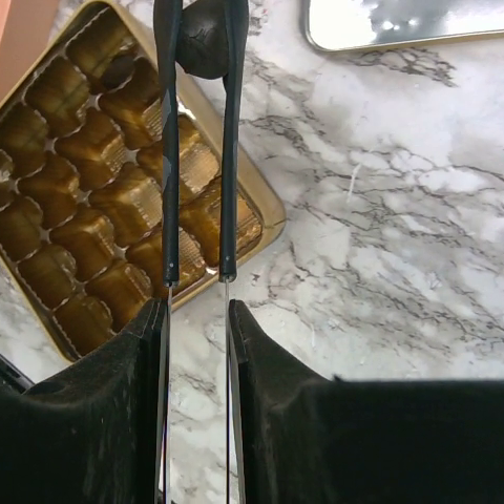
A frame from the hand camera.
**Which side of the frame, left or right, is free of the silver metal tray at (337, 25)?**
left

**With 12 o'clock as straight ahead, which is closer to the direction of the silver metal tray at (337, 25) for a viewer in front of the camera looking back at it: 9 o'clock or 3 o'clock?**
9 o'clock

